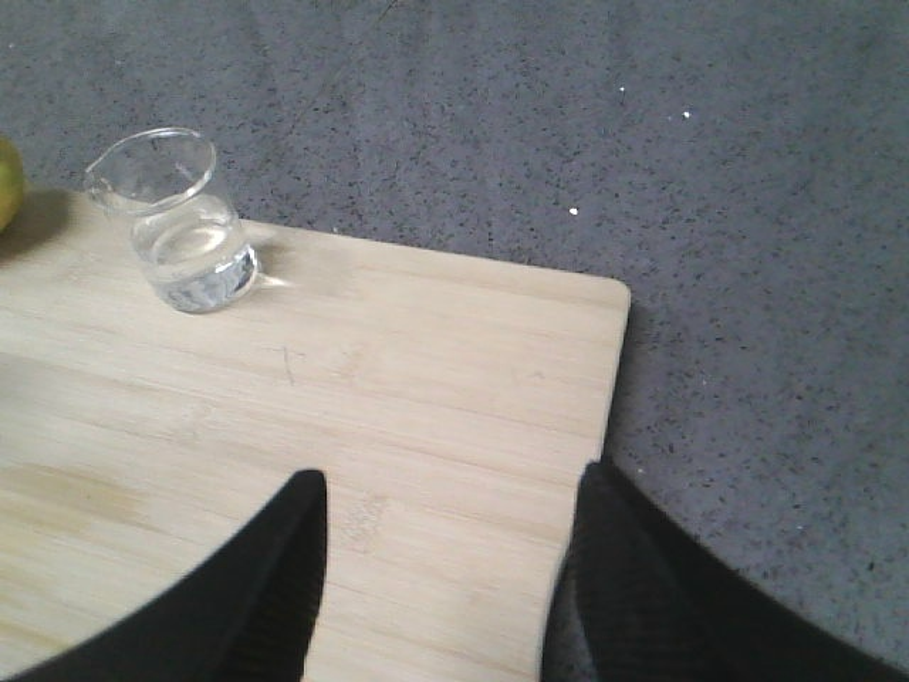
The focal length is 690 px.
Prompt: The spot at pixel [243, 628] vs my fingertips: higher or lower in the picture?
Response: lower

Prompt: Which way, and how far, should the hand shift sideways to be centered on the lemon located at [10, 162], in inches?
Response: 7.9 in left

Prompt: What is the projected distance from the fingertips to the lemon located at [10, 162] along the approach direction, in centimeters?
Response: 22.6 cm

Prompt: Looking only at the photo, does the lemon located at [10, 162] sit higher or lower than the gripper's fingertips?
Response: higher

